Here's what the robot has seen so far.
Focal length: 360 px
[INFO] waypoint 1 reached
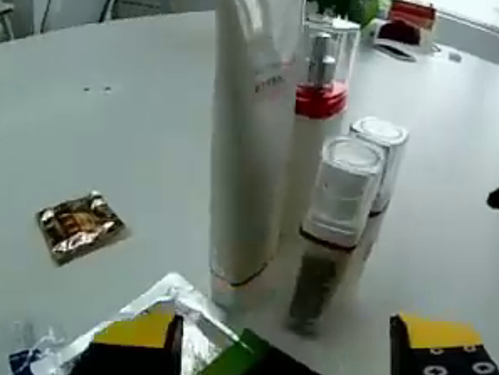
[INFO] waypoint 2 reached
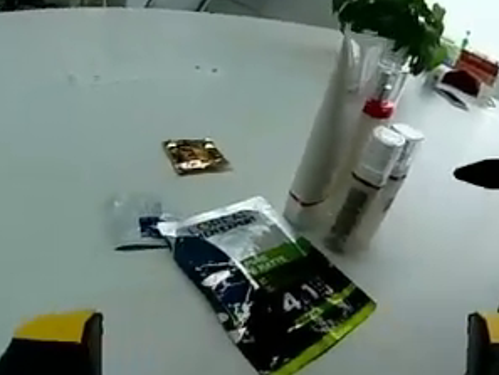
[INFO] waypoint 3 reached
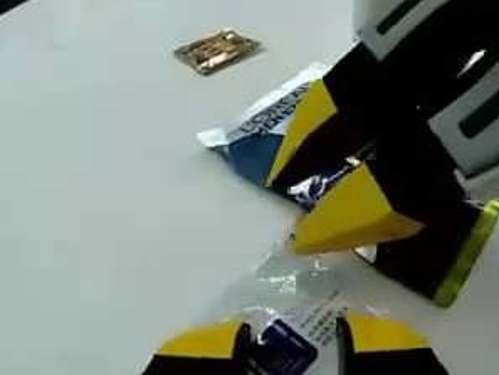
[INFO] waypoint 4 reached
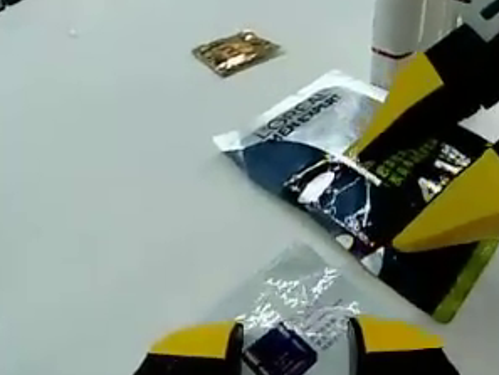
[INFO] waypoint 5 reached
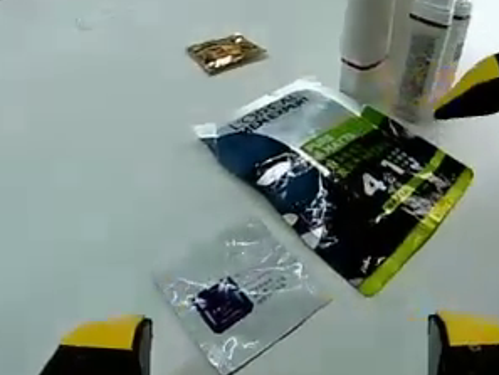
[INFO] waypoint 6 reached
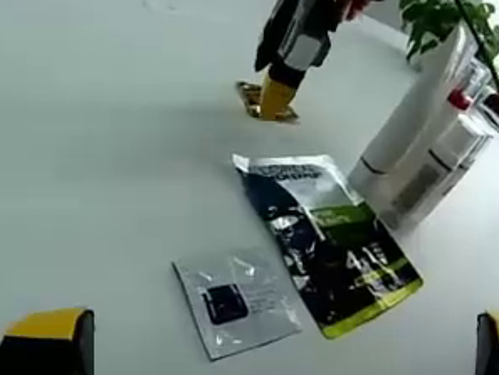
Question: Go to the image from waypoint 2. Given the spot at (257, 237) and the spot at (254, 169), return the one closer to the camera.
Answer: The spot at (257, 237)

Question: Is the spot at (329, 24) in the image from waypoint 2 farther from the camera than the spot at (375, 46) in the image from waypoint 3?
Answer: Yes

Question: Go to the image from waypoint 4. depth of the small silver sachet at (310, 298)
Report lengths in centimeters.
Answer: 14.4 cm

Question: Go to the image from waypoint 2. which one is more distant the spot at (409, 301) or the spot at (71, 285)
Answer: The spot at (409, 301)

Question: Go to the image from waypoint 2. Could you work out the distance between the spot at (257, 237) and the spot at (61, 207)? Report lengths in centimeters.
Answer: 18.0 cm

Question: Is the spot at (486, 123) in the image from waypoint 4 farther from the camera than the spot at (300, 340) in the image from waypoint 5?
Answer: Yes

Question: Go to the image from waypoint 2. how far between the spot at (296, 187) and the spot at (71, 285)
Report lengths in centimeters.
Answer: 20.9 cm

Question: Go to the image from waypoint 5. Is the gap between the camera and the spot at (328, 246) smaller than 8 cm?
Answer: No

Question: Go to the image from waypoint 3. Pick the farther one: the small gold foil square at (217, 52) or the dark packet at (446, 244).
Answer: The small gold foil square

